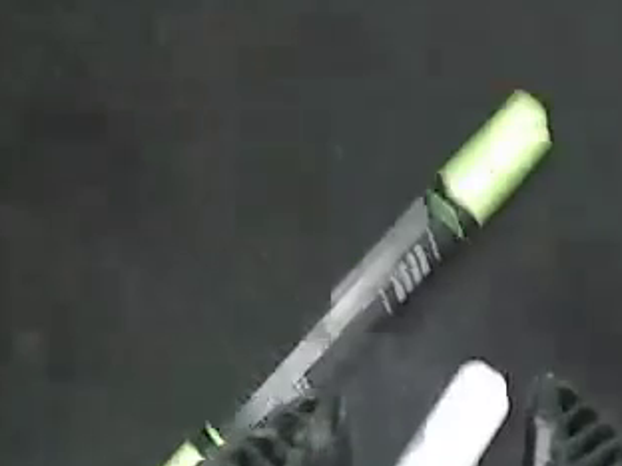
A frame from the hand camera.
Question: Estimate depth: the spot at pixel column 250, row 104. Give it in cm.
Answer: About 20.9cm.

Question: Estimate depth: the spot at pixel column 118, row 465. Give it in cm.
Answer: About 19.7cm.

Question: Estimate depth: the spot at pixel column 50, row 435. Give it in cm.
Answer: About 19.8cm.

Question: Estimate depth: the spot at pixel column 28, row 255. Give it in cm.
Answer: About 20.3cm.

Question: Estimate depth: the spot at pixel column 18, row 305. Give it in cm.
Answer: About 20.2cm.

